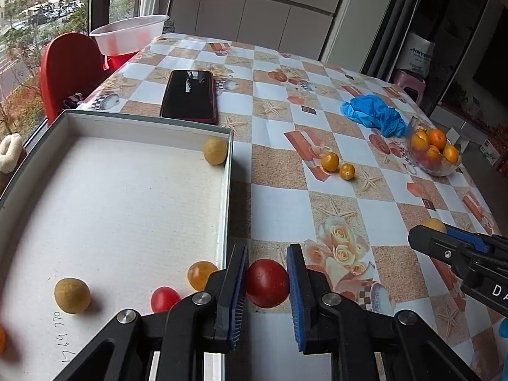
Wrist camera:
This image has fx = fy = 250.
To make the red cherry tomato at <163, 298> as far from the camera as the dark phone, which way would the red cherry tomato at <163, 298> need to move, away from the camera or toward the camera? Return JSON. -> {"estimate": "away from the camera"}
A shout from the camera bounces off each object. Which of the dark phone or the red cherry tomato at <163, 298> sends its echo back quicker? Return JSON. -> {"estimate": "the red cherry tomato"}
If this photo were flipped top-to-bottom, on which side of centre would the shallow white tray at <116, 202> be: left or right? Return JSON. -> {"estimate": "left"}
